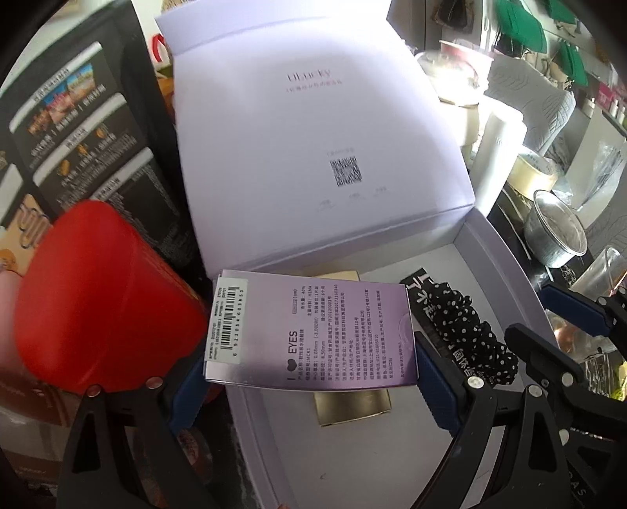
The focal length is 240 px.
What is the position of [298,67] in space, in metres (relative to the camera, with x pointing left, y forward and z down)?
(0.011, 0.145, -0.159)

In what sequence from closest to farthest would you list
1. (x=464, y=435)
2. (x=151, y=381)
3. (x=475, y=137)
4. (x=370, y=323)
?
(x=464, y=435) → (x=151, y=381) → (x=370, y=323) → (x=475, y=137)

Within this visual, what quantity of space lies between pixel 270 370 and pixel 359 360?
0.036 metres

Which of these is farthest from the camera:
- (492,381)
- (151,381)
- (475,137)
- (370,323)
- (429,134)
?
(475,137)

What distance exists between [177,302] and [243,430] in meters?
0.081

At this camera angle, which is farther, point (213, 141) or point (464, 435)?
point (213, 141)

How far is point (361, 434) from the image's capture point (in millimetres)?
139

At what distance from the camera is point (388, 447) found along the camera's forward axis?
0.131m

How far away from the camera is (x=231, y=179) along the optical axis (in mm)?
149

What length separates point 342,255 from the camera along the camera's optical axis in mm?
173

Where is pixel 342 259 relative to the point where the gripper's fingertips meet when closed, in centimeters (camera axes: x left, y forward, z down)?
(-2.2, 4.7, -3.9)

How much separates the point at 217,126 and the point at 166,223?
85 mm

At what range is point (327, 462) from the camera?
12.9 cm

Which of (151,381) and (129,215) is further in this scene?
(129,215)

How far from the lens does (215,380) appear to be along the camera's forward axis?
0.259 ft

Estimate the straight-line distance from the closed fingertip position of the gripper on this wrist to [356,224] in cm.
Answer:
7.5

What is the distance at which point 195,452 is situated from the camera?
4.72 inches

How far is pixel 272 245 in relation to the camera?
0.511 feet

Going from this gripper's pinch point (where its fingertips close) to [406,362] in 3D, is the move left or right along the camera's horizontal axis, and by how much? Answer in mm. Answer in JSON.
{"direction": "right", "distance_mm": 41}

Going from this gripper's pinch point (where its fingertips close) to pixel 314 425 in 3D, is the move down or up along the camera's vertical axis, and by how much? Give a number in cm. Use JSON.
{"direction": "down", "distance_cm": 8.1}

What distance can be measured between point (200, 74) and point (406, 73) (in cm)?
17.9

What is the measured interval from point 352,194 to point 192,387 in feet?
0.474

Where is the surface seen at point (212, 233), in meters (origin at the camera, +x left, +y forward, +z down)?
(0.067, 0.151, -0.021)

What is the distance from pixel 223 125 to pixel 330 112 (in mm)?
79

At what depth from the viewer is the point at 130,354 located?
0.078 m

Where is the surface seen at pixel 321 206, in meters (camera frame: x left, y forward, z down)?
(-0.006, 0.156, -0.038)

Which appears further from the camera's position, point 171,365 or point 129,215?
point 129,215
